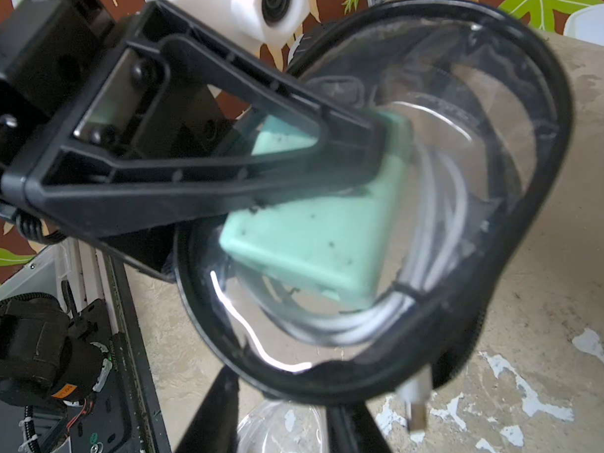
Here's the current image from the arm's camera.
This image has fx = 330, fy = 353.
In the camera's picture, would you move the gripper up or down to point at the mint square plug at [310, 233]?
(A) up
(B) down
A

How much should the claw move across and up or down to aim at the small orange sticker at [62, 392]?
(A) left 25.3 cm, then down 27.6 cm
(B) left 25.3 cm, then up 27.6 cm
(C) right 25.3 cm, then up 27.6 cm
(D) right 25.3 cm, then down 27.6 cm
A

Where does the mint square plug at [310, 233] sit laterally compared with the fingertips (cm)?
right 0.7 cm

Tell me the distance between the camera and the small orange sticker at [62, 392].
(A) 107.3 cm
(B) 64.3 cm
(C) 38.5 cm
C

